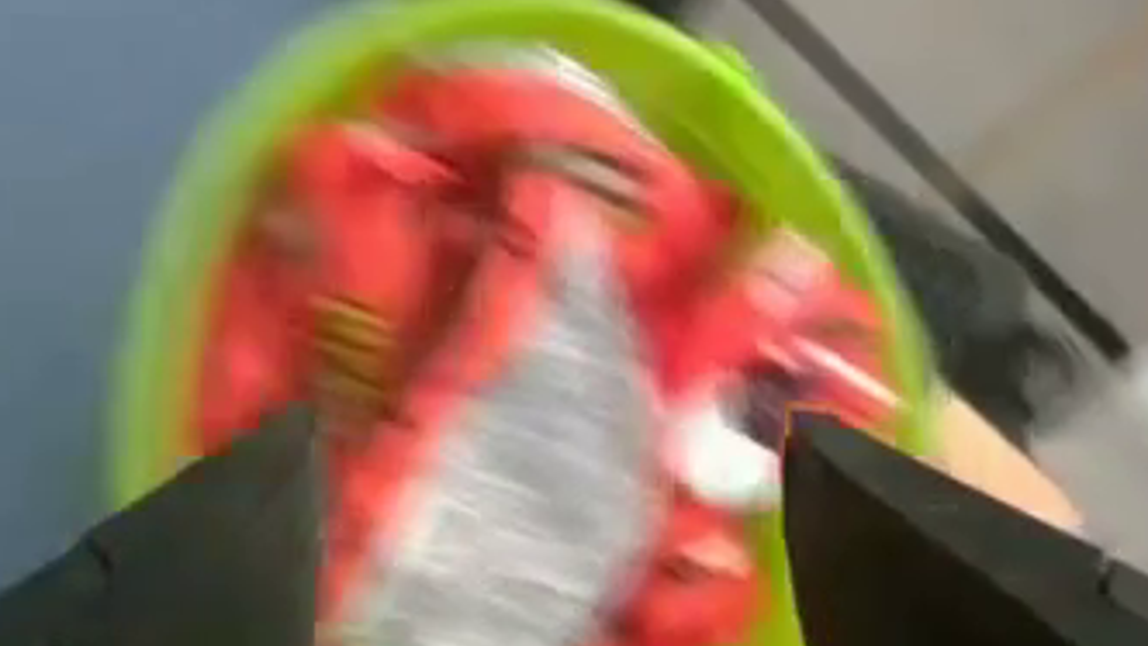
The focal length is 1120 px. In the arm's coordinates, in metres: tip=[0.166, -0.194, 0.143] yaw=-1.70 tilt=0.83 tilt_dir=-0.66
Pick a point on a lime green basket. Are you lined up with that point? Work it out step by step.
Lime green basket: at (178, 285)
Where the gripper would land if lowered straight down: (391, 489)
Offset right in the image: about -0.029 m
Offset up in the image: about 0.022 m
Image right, in the arm's axes = (cos(yaw), sin(yaw)) = (cos(-1.70), sin(-1.70)) = (-0.129, -0.992)
Image up, in the arm's axes = (-sin(yaw), cos(yaw)) = (0.992, -0.129)
Move = offset right * image right + offset up * image up = -0.029 * (-0.129, -0.992) + 0.022 * (0.992, -0.129) = (0.026, 0.026) m
Goal = tip + move = (0.166, -0.194) + (0.026, 0.026) = (0.192, -0.168) m
Distance to move = sqrt(0.026^2 + 0.026^2) = 0.037 m
Lined up (within 0.02 m)? 0.037 >= 0.02, so no
